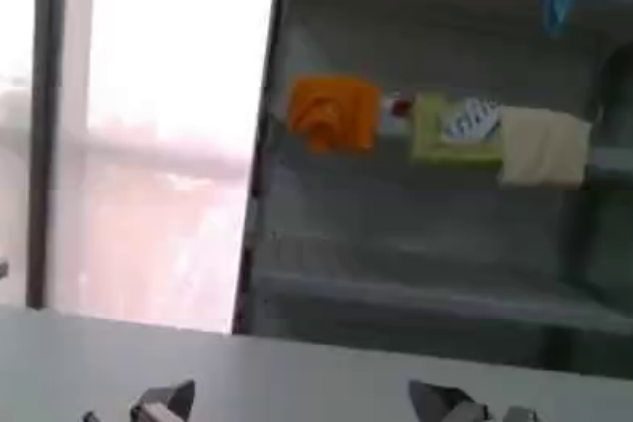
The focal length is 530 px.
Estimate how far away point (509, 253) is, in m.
1.55
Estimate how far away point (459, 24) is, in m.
1.43
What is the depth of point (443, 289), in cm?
123.4
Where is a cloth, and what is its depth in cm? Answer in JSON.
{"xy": [337, 103], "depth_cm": 108.0}
